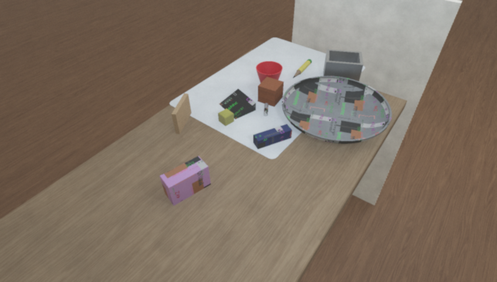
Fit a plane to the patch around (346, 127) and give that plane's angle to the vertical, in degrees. 90
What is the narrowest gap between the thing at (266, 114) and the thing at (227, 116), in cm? 7.8
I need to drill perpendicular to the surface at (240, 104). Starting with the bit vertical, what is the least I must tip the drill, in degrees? 21
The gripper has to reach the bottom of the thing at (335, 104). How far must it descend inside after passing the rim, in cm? 3.1
